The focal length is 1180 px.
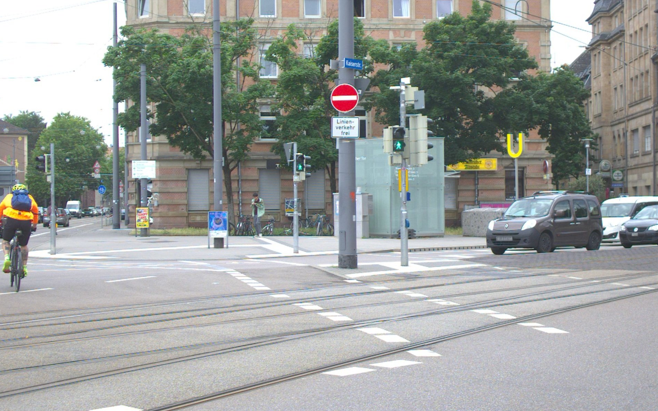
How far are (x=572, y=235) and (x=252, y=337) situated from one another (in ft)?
75.5

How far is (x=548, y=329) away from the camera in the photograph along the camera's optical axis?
1323 cm

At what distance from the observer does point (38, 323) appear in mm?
14341

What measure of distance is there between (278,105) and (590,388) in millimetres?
58904

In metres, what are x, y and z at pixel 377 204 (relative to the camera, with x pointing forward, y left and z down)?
(47.47, -1.96, -0.04)

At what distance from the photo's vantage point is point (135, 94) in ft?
185

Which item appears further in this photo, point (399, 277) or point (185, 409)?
point (399, 277)

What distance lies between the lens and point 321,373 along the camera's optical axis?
32.4 feet

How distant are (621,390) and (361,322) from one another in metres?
5.17

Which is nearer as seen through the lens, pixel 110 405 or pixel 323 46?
pixel 110 405

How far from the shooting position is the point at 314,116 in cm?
6152

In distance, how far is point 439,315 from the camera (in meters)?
15.1

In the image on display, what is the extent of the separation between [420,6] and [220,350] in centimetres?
5893

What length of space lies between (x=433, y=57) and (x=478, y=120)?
5.06 meters

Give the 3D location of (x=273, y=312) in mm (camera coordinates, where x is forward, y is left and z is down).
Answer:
(15257, 714, 1380)

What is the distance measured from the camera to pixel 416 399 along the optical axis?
860 centimetres

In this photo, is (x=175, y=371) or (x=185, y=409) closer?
(x=185, y=409)

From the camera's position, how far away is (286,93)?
63.4 metres

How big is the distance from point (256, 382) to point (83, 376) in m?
1.52

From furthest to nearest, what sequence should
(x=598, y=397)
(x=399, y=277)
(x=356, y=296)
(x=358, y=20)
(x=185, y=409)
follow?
(x=358, y=20) > (x=399, y=277) > (x=356, y=296) > (x=598, y=397) > (x=185, y=409)

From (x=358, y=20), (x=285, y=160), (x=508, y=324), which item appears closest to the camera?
(x=508, y=324)

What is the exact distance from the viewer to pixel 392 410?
822 cm

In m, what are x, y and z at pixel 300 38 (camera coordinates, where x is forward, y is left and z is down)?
(57.08, 1.38, -8.04)
